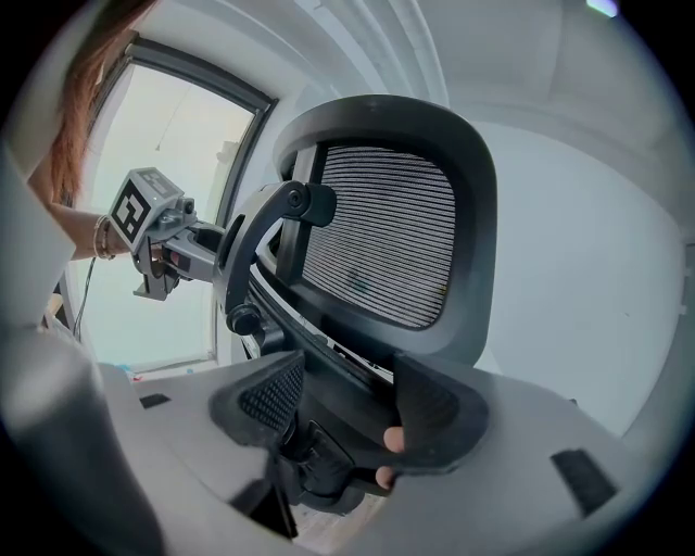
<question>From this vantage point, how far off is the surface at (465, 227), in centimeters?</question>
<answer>9.1cm</answer>
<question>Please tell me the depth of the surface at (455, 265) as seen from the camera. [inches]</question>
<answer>3.7in</answer>
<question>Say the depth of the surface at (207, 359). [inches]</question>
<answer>35.2in</answer>
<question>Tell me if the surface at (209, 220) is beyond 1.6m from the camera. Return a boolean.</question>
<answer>false</answer>
